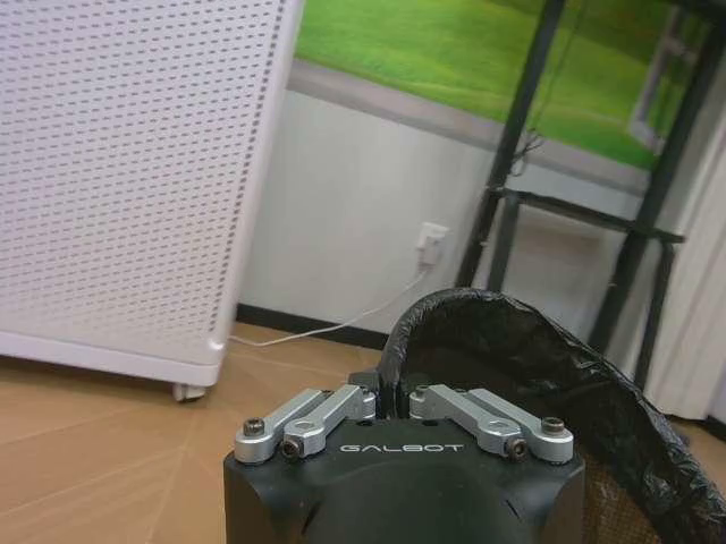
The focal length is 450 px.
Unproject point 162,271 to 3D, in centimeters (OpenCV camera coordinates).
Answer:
(-35.6, -0.9, 77.6)

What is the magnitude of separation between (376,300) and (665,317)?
917 mm

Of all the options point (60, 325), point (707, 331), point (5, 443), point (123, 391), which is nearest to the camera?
point (5, 443)

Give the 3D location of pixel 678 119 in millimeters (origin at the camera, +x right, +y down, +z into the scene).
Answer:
(917, -462, 1301)

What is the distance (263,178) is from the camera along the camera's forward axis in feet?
2.607

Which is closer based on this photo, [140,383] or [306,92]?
[140,383]

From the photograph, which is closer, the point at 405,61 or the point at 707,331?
the point at 405,61

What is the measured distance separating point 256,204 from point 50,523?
54.1 cm

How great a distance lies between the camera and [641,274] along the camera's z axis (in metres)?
1.426

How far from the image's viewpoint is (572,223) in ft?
4.744

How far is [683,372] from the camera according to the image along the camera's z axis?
1.467 metres

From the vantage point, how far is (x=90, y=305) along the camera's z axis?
77.1cm

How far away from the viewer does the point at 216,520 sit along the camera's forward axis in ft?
2.037

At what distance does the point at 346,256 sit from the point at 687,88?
1112 mm

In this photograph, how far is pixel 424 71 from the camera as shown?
4.139ft

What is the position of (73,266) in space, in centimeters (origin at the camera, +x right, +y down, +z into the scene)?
(-49.9, -1.7, 75.1)

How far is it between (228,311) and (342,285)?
58.6 centimetres

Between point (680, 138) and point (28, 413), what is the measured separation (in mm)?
1701

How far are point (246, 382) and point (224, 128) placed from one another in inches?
22.33

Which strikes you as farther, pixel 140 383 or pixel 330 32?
pixel 330 32

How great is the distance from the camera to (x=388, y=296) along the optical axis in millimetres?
1411

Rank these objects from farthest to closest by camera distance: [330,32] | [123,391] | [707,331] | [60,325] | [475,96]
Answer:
[707,331] > [475,96] > [330,32] > [123,391] > [60,325]

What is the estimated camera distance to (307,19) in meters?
1.165
